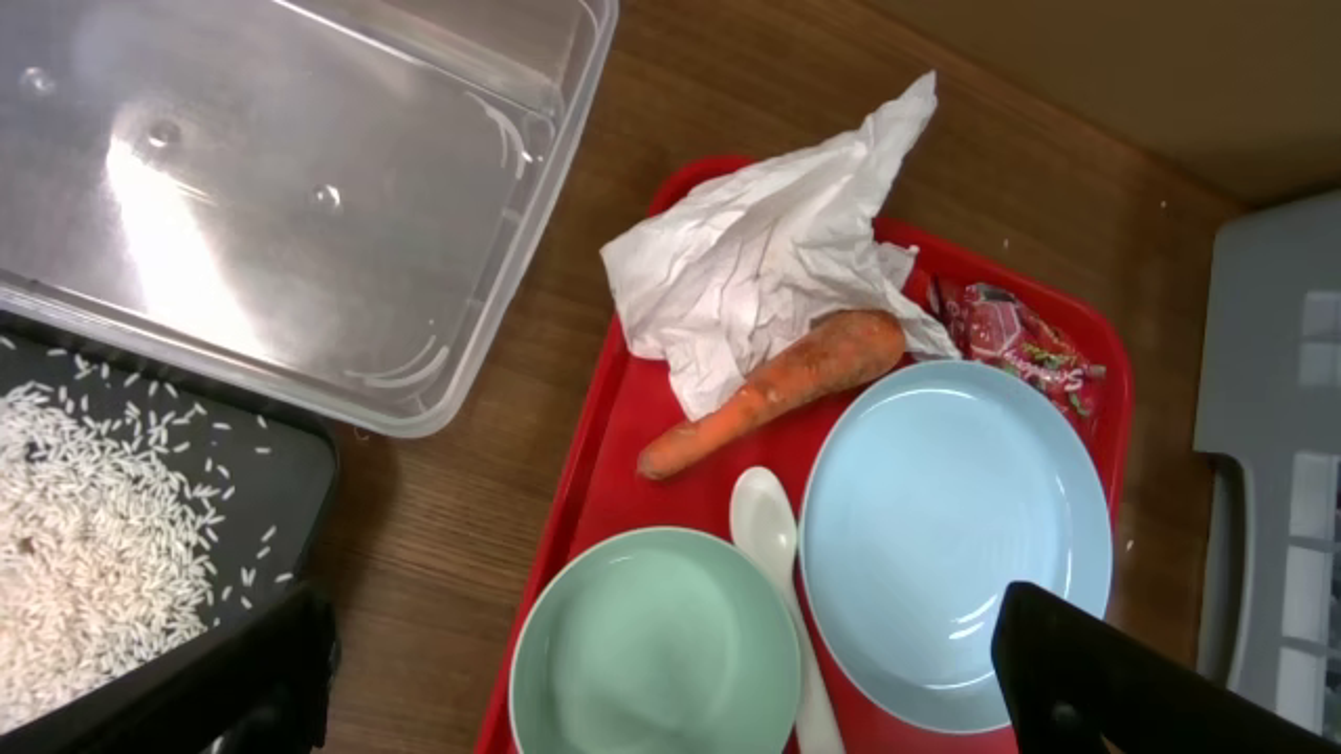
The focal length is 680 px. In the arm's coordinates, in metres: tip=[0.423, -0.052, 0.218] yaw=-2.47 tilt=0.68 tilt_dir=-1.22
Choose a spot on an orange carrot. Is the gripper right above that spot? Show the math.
Orange carrot: at (780, 386)
Going straight down, the gripper lands at: (546, 536)
Offset right in the image ≈ 0.104 m
Offset up in the image ≈ 0.070 m
Image right, in the arm's axes = (cos(yaw), sin(yaw)) = (cos(-2.47), sin(-2.47)) = (-0.783, -0.622)
Image up, in the arm's axes = (-sin(yaw), cos(yaw)) = (0.622, -0.783)
Move = offset right × image right + offset up × image up = 0.104 × (-0.783, -0.622) + 0.070 × (0.622, -0.783) = (-0.038, -0.119) m
Goal = tip + move = (0.423, -0.052) + (-0.038, -0.119) = (0.385, -0.171) m
Distance to move = √((-0.038)² + (-0.119)²) = 0.125 m
Lined up (within 0.02 m)? 0.125 ≥ 0.02, so no
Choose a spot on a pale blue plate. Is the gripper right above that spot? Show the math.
Pale blue plate: at (954, 539)
Going straight down, the gripper lands at: (546, 536)
Offset right in the image ≈ 0.215 m
Offset up in the image ≈ -0.002 m
Image right, in the arm's axes = (cos(yaw), sin(yaw)) = (cos(-2.47), sin(-2.47)) = (-0.783, -0.622)
Image up, in the arm's axes = (-sin(yaw), cos(yaw)) = (0.622, -0.783)
Move = offset right × image right + offset up × image up = 0.215 × (-0.783, -0.622) + (-0.002) × (0.622, -0.783) = (-0.170, -0.132) m
Goal = tip + move = (0.423, -0.052) + (-0.170, -0.132) = (0.253, -0.184) m
Distance to move = √((-0.170)² + (-0.132)²) = 0.215 m
Lined up (within 0.02 m)? 0.215 ≥ 0.02, so no
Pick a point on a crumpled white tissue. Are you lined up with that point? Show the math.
Crumpled white tissue: at (765, 239)
Going straight down, the gripper lands at: (546, 536)
Offset right in the image ≈ 0.096 m
Offset up in the image ≈ 0.141 m
Image right, in the arm's axes = (cos(yaw), sin(yaw)) = (cos(-2.47), sin(-2.47)) = (-0.783, -0.622)
Image up, in the arm's axes = (-sin(yaw), cos(yaw)) = (0.622, -0.783)
Move = offset right × image right + offset up × image up = 0.096 × (-0.783, -0.622) + 0.141 × (0.622, -0.783) = (0.013, -0.170) m
Goal = tip + move = (0.423, -0.052) + (0.013, -0.170) = (0.436, -0.222) m
Distance to move = √(0.013² + (-0.170)²) = 0.170 m
Lined up (within 0.02 m)? 0.170 ≥ 0.02, so no
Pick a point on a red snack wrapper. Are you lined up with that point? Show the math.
Red snack wrapper: at (1023, 334)
Going straight down, the gripper lands at: (546, 536)
Offset right in the image ≈ 0.263 m
Offset up in the image ≈ 0.112 m
Image right, in the arm's axes = (cos(yaw), sin(yaw)) = (cos(-2.47), sin(-2.47)) = (-0.783, -0.622)
Image up, in the arm's axes = (-sin(yaw), cos(yaw)) = (0.622, -0.783)
Move = offset right × image right + offset up × image up = 0.263 × (-0.783, -0.622) + 0.112 × (0.622, -0.783) = (-0.136, -0.251) m
Goal = tip + move = (0.423, -0.052) + (-0.136, -0.251) = (0.287, -0.303) m
Distance to move = √((-0.136)² + (-0.251)²) = 0.285 m
Lined up (within 0.02 m)? 0.285 ≥ 0.02, so no
